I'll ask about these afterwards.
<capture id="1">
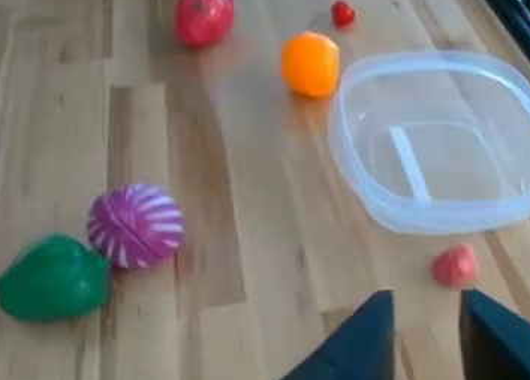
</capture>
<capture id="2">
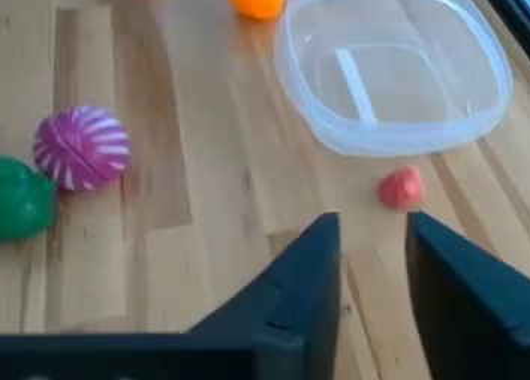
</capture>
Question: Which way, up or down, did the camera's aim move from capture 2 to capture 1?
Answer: Up.

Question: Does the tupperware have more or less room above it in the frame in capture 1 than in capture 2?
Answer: More.

